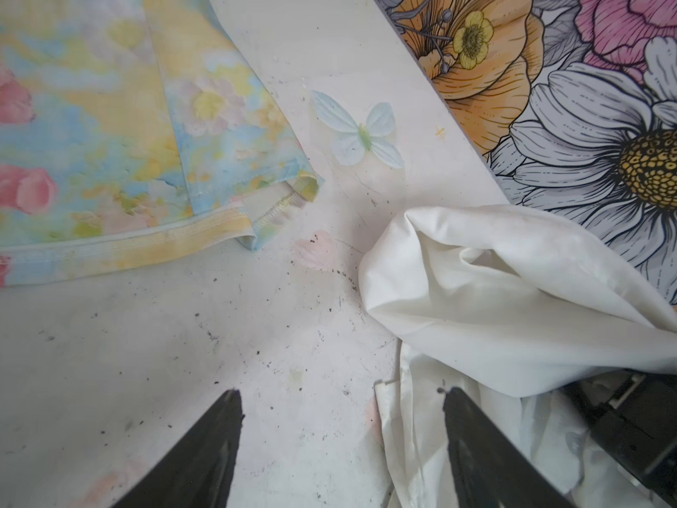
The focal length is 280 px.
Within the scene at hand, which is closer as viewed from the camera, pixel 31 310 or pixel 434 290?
pixel 31 310

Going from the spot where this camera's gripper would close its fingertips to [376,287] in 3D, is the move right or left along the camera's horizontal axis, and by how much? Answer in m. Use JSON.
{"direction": "right", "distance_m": 0.027}

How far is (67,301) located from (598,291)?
316 millimetres

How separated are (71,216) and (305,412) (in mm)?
177

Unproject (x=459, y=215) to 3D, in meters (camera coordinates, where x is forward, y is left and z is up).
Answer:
(0.196, -0.085, 0.025)

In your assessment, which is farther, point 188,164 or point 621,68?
point 621,68

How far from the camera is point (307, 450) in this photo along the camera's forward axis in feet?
0.600

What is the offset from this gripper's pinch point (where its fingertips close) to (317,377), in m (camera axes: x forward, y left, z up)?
(0.104, 0.016, -0.031)

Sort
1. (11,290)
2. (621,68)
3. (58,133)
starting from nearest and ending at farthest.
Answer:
(11,290) < (58,133) < (621,68)

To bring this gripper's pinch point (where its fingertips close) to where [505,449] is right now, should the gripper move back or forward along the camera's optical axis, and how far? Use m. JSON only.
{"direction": "back", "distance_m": 0.028}

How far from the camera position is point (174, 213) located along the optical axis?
18.1cm

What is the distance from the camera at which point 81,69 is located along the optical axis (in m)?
0.188

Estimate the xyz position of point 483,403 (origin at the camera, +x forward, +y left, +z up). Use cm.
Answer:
(21.3, -10.8, -10.4)

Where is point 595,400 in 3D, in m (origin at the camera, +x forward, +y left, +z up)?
(0.186, -0.170, -0.090)

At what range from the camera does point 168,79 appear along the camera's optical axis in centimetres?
20.1

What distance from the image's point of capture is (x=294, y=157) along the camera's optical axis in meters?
0.198

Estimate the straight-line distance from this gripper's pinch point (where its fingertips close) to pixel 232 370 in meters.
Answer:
0.109

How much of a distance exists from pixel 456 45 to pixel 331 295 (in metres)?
0.425

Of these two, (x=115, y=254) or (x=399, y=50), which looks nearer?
(x=115, y=254)

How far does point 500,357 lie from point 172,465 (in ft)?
0.635

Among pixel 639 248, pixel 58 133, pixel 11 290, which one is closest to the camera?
pixel 11 290

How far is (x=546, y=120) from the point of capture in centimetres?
37.7

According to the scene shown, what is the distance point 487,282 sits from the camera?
20.7 centimetres

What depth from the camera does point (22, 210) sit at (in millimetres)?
159

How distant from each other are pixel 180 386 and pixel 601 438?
0.247 metres

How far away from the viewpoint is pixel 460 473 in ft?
0.283

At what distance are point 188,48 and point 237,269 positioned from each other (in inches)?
6.24
